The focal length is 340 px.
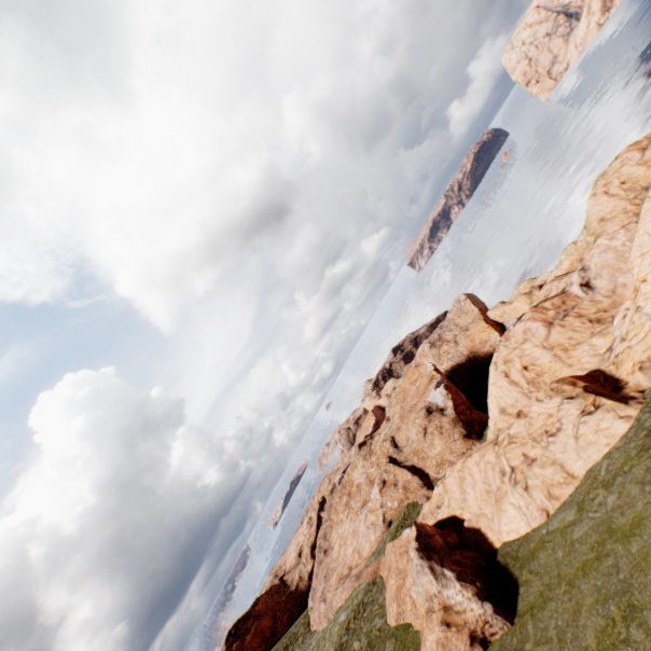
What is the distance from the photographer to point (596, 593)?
37.0ft

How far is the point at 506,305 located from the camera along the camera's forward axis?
5771 centimetres

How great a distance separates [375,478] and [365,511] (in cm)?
428

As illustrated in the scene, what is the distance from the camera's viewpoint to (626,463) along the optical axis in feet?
45.7

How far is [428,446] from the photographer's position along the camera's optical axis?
41086 mm

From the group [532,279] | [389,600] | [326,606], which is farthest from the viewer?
[532,279]

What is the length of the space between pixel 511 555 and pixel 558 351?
13.6m

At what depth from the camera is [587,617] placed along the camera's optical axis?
11047 mm

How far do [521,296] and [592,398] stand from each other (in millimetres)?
41967

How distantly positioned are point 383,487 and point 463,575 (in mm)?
26002

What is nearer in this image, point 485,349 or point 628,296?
point 628,296

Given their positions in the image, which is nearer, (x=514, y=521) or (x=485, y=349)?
(x=514, y=521)

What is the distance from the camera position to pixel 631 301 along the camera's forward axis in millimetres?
20890

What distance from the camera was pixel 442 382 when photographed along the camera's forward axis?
1840 inches

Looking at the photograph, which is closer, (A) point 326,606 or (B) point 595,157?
(A) point 326,606

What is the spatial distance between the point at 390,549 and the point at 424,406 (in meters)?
18.9

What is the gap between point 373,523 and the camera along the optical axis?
4098cm

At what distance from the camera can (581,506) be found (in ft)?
49.9

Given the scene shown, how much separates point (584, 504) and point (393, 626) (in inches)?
590

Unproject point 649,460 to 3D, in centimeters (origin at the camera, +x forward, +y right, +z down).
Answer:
(1281, 1184, 494)

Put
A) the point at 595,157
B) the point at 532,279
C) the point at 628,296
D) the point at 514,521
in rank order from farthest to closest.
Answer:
the point at 595,157 → the point at 532,279 → the point at 628,296 → the point at 514,521

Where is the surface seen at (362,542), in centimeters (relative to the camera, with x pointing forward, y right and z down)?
(4060, 438, 2543)

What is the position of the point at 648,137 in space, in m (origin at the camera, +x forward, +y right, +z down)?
(35.75, 33.13, -19.28)
